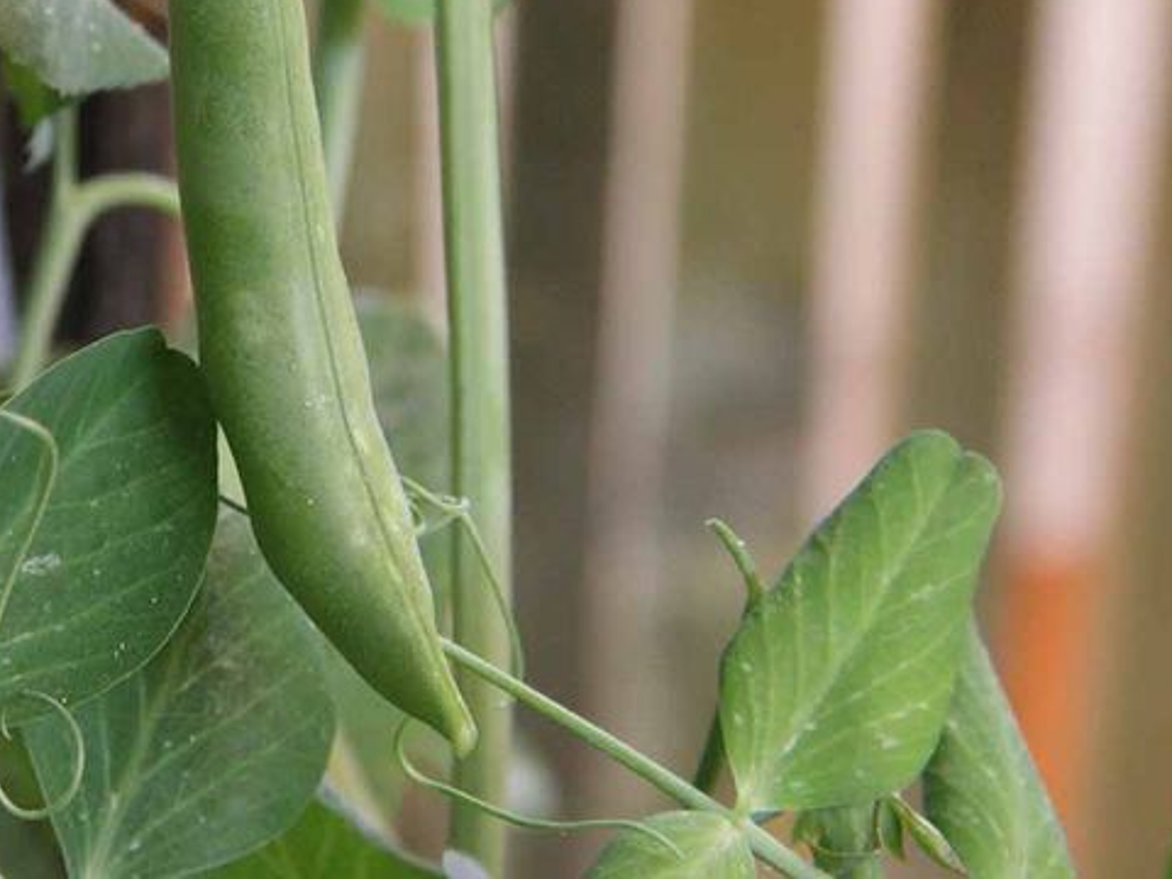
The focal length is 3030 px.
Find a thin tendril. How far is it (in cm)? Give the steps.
Position in the image: (518, 814)
Edge pixels: (396, 758), (682, 855)
Size in pixels = √((682 − 396)² + (855 − 758)²) = 302 px
Actual size ≈ 2.5 cm
Distance from the camera = focal length × actual size / size in pixels = 3030 × 2.5 / 302 = 25.1 cm
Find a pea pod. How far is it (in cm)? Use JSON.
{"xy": [289, 291], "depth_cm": 24.1}
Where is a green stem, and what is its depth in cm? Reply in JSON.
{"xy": [470, 257], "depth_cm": 29.8}
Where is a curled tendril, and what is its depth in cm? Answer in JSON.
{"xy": [3, 599], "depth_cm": 24.1}
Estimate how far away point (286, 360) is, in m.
0.24
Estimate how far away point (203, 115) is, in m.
0.24
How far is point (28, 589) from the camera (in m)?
0.25
